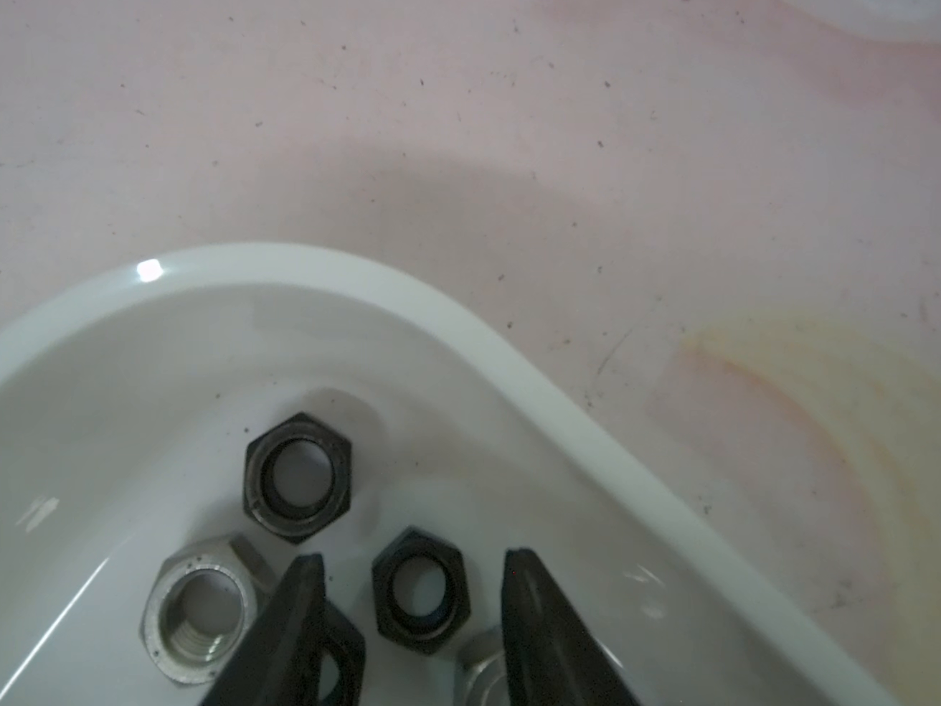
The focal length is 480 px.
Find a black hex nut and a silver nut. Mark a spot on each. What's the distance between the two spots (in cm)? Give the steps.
Black hex nut: pixel (422, 633), depth ≈ 10.6 cm
Silver nut: pixel (211, 588), depth ≈ 10.6 cm
Gap across the image ≈ 4.7 cm
Depth gap = 10.6 - 10.6 = 0.0 cm
Straight-line distance = √(gap across the image² + depth gap²) = √(4.7² + 0.0²) = 4.7 cm
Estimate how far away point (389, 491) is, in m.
0.118
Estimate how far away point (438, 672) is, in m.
0.109
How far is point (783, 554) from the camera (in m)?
0.124
